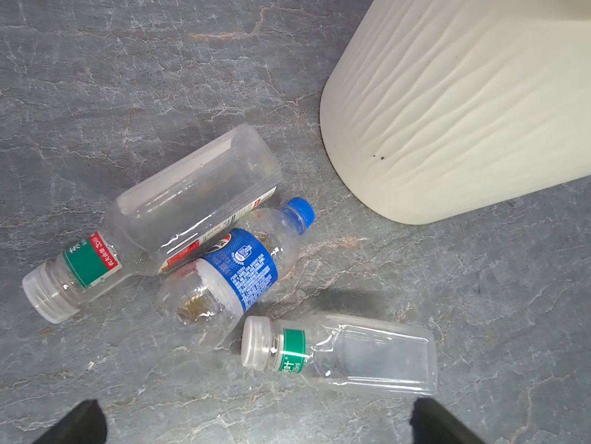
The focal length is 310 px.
[request] Quick one: in the image, is the green label at pixel <293, 353> right of the red-green label at pixel <93, 262> or left of it?
[reply] right
[request] In the picture, would the blue label at pixel <238, 256> be moved right or left to get to the red-green label at pixel <93, 262>?
[reply] left
[request] The small bottle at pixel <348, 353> doesn't move. Which way, right or left, does the red-green label at pixel <93, 262> need to travel in the image to reach it?
[reply] right
[request] With respect to the picture, does the blue label at pixel <238, 256> head down or up to reach the green label at pixel <293, 353>?
[reply] down
